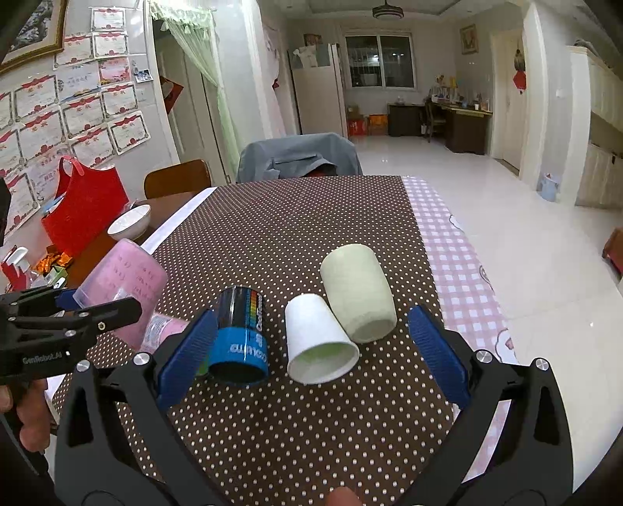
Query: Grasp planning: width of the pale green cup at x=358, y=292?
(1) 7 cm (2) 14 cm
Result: (1) 7 cm
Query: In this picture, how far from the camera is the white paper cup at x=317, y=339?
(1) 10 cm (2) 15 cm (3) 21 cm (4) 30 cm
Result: (3) 21 cm
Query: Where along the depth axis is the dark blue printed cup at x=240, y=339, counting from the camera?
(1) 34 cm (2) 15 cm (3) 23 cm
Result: (3) 23 cm
